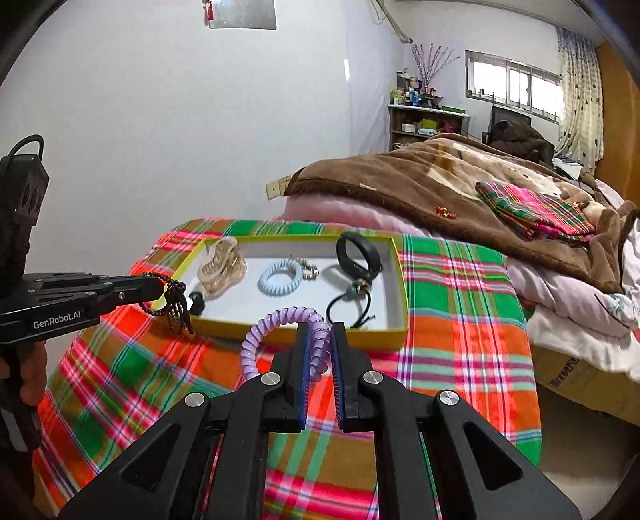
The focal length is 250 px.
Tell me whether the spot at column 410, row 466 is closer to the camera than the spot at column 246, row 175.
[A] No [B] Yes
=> B
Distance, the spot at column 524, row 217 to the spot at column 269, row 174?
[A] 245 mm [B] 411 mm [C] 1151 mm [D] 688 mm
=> C
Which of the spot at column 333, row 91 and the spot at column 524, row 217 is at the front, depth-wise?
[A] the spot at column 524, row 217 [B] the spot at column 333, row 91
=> A
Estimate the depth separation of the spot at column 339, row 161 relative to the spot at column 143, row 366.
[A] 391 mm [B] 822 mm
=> A
